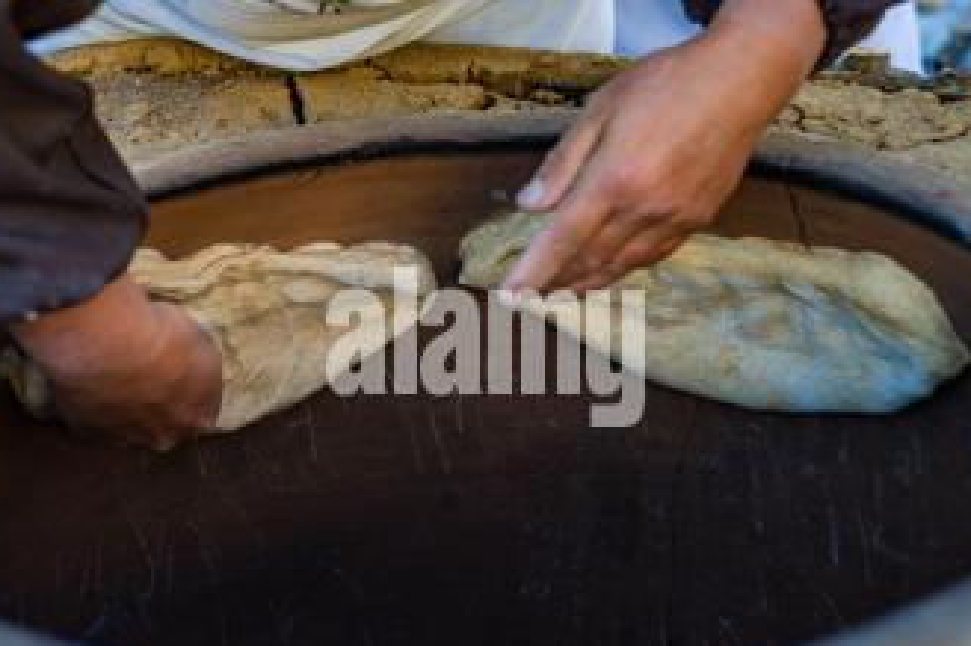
the dough at 765,321 distance to camera (m): 1.38
far object pixel 910,105 vs pixel 871,579: pixel 910,105
depth of pixel 250,591 (m): 1.38
line length the dough at 765,321 to pixel 910,105 (m): 0.41
pixel 66,454 depth (m): 1.32
Euclidean pixel 250,591–pixel 66,454 (m): 0.14
